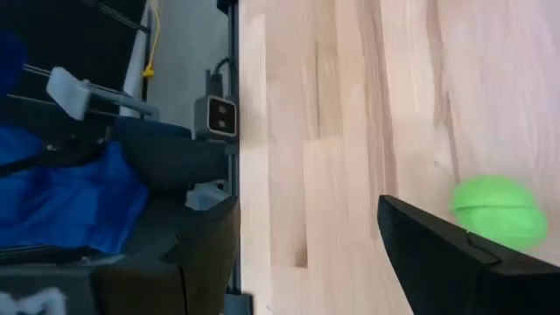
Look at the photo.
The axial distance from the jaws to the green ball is 5.8 cm.
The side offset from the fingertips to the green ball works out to 12.5 cm to the right.
